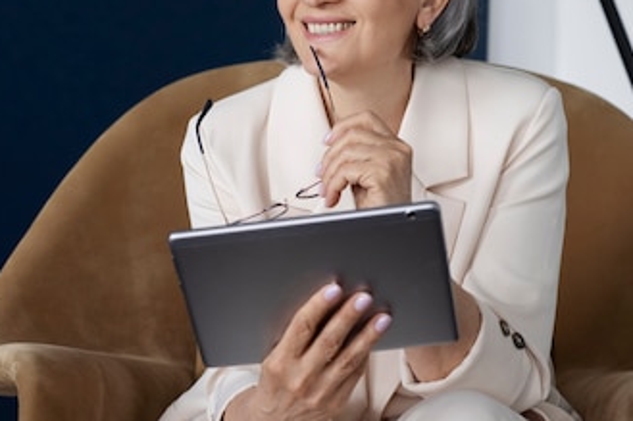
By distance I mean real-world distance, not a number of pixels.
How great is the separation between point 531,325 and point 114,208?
71cm

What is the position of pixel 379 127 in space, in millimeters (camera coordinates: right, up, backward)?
(77, 100, -1973)

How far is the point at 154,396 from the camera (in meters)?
2.29

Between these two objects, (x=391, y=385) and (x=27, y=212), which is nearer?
(x=391, y=385)

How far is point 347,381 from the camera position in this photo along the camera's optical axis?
181 centimetres

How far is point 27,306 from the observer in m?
2.31

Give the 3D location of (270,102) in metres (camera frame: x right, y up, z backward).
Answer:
(-0.06, 0.15, -2.21)

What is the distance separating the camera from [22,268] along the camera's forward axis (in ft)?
7.67

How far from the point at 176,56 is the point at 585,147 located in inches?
49.1

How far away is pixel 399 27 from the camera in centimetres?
211

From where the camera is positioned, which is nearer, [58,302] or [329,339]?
[329,339]

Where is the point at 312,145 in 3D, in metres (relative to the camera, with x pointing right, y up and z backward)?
(-0.01, 0.09, -2.13)

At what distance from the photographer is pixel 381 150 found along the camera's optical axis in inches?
76.0

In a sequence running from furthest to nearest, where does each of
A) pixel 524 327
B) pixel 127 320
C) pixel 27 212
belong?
pixel 27 212 → pixel 127 320 → pixel 524 327

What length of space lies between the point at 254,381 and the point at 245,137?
14.3 inches

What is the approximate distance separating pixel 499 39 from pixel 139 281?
179 cm

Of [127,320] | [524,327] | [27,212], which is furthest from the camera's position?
[27,212]

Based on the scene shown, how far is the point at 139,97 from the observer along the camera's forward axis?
348 cm

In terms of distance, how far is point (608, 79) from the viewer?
3.84 metres

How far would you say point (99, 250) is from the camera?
2409 millimetres

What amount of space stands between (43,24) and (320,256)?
1.82 metres

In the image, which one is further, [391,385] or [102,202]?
[102,202]

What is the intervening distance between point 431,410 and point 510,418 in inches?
3.9
